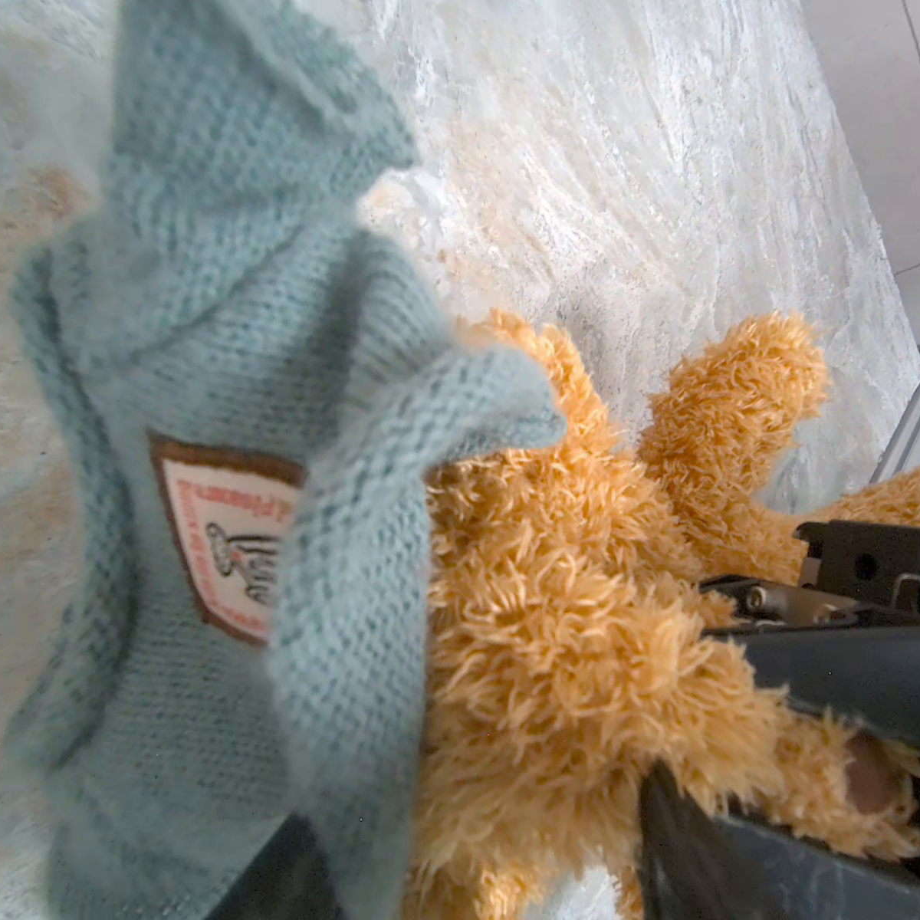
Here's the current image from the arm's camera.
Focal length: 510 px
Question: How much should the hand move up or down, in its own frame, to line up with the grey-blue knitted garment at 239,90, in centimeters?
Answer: 9.9 centimeters up

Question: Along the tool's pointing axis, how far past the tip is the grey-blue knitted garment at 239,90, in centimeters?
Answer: 1.0 centimeters

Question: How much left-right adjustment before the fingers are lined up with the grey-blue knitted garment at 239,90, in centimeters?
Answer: 2.8 centimeters left

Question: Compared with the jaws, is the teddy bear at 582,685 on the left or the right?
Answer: Right

